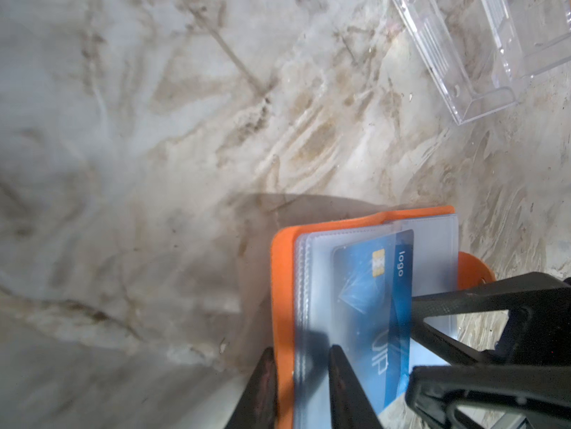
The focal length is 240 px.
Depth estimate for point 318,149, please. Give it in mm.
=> 111
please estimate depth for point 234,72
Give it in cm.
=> 9.3
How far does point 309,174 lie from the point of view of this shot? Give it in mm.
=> 109
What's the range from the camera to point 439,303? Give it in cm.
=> 11.7
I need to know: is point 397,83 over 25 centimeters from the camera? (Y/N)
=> N
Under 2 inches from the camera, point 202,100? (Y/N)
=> N
